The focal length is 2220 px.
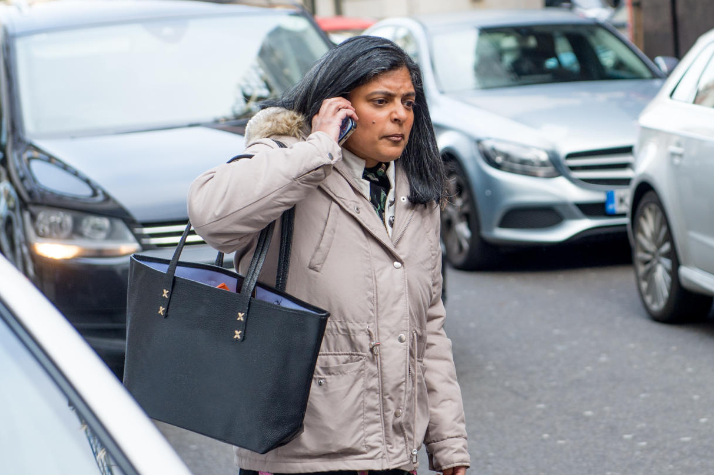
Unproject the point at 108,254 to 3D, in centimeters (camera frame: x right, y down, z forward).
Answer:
(-109, 8, 975)

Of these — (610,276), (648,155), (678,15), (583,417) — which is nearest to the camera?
(583,417)

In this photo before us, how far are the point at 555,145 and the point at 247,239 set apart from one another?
10.3 metres

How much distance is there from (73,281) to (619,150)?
6.10 meters

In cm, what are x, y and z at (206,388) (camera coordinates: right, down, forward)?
(-31, 31, 457)

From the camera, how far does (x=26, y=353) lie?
10.9ft

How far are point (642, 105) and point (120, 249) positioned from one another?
22.7 feet

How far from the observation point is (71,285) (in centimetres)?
968

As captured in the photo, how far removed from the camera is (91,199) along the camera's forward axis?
984cm

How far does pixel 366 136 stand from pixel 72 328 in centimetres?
160

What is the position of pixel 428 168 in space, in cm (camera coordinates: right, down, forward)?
(17, -16, 523)

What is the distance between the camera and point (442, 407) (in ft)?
17.3

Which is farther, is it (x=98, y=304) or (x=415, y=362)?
(x=98, y=304)

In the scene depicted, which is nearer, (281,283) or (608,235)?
(281,283)

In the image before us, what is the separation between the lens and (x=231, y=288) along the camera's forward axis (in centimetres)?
480

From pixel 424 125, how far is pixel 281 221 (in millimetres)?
680

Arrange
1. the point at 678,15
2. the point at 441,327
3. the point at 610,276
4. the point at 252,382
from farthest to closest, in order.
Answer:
the point at 678,15
the point at 610,276
the point at 441,327
the point at 252,382

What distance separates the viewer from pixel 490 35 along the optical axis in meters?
18.0

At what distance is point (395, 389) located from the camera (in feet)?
15.9

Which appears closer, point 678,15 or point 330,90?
point 330,90

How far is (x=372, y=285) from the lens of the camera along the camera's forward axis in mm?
4828

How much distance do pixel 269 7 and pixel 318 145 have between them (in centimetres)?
900

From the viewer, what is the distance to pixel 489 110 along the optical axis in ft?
52.0
